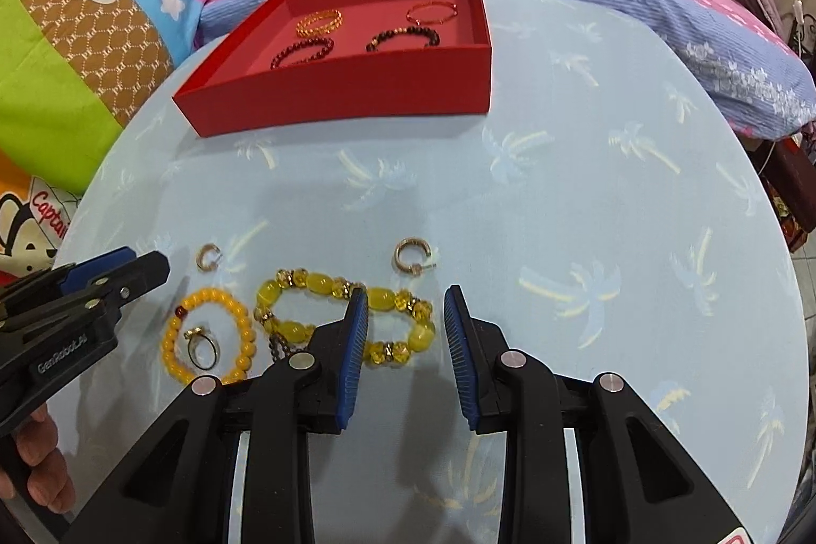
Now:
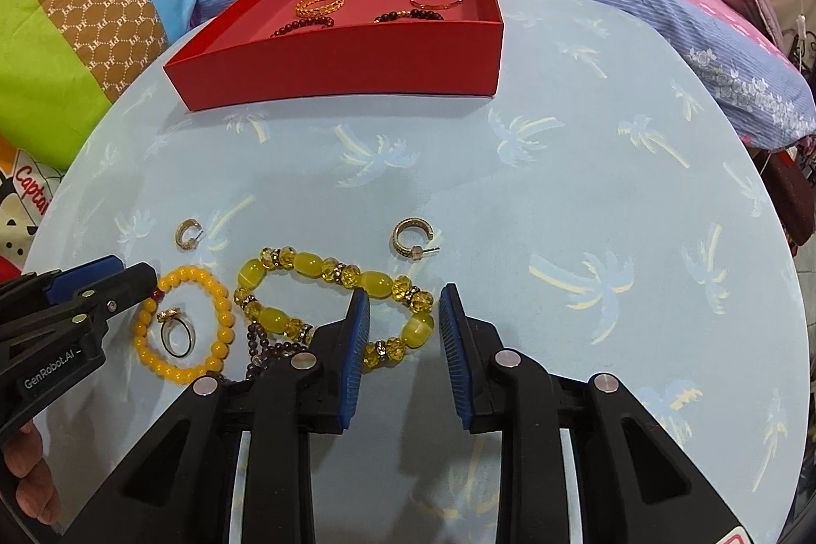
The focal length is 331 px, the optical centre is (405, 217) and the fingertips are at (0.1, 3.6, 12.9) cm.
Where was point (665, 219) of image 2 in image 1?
[654, 226]
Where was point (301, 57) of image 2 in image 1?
[303, 86]
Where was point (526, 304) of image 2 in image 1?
[517, 313]
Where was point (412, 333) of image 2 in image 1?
[416, 338]
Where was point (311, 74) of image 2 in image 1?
[314, 102]
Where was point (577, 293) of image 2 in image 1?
[564, 301]
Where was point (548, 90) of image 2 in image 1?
[540, 103]
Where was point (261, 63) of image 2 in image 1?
[265, 93]
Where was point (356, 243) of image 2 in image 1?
[361, 263]
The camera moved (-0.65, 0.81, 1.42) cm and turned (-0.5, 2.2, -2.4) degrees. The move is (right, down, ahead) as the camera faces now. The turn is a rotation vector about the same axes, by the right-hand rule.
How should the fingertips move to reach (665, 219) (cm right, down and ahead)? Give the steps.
In image 1: (654, 226)
Lens distortion: too large to triangulate
Depth by eye ≈ 13.3 cm
Right of the camera ≈ 13.6 cm
Down from the camera ≈ 0.1 cm
From the fingertips = (right, down, depth) - fingertips = (13.6, 0.1, 13.3) - (0.1, 3.6, 12.9) = (13.5, -3.5, 0.4) cm
Would closing now pinch that exact spot? no
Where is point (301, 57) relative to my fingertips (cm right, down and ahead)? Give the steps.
In image 1: (303, 86)
Lens distortion: too large to triangulate
Depth by eye ≈ 17.6 cm
Right of the camera ≈ -6.2 cm
Down from the camera ≈ -9.7 cm
From the fingertips = (right, down, depth) - fingertips = (-6.2, -9.7, 17.6) - (0.1, 3.6, 12.9) = (-6.3, -13.3, 4.7) cm
Would closing now pinch that exact spot? no
